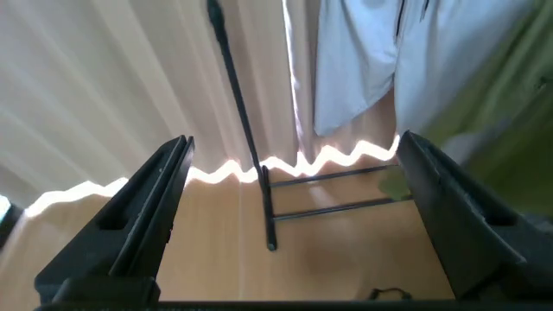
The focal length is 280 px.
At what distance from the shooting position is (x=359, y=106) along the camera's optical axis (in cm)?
96.8

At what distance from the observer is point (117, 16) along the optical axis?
77.0cm

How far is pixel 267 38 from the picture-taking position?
2.806 feet

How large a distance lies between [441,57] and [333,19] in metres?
0.291

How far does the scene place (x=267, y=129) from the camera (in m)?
1.203

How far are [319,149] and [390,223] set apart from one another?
0.420m

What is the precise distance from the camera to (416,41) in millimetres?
658

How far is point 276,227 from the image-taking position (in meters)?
1.166

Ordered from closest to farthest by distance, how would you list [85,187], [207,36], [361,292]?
1. [207,36]
2. [361,292]
3. [85,187]

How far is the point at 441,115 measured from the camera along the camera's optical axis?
2.366 feet

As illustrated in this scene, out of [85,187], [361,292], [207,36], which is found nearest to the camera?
[207,36]

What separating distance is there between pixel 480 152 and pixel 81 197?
5.806 ft

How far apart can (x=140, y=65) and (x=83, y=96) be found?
0.249 meters

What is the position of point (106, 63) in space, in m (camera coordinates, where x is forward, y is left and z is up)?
(0.903, 0.527, 0.288)

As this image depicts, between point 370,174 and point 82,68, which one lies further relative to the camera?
point 370,174

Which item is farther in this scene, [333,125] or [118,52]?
[333,125]

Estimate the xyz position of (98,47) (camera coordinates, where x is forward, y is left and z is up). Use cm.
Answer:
(85.8, 52.4, 32.4)

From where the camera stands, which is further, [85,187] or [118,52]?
[85,187]

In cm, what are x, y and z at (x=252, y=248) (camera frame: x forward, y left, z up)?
(112.7, 7.4, -38.0)

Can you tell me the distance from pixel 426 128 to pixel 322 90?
0.345 m

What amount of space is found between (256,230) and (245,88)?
57.6cm

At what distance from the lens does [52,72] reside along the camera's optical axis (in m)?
0.903

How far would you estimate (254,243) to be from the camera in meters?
1.139
